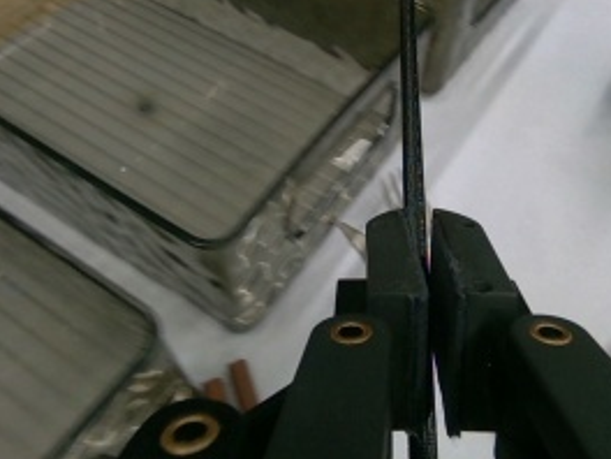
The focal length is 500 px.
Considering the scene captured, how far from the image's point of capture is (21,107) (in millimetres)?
294

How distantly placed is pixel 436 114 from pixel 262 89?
0.340ft

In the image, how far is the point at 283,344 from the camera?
22.0 centimetres

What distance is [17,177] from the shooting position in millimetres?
237

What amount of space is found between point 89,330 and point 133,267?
0.105ft

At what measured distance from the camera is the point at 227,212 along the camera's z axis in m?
0.255

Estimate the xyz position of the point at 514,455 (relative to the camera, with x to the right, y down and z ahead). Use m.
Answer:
(0.030, 0.033, 0.069)

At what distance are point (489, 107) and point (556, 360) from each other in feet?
0.859

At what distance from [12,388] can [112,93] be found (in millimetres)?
162

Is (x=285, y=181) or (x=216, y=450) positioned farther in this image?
(x=285, y=181)

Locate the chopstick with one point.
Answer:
[415,117]

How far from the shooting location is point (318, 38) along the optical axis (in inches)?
11.31

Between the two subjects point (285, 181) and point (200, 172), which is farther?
point (200, 172)

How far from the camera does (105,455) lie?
151mm

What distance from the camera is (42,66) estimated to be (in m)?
0.311

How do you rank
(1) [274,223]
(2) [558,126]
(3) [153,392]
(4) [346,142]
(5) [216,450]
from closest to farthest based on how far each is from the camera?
(5) [216,450], (3) [153,392], (1) [274,223], (4) [346,142], (2) [558,126]

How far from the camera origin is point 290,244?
208 millimetres

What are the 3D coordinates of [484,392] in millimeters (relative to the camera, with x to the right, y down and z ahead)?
(29, 26, 77)
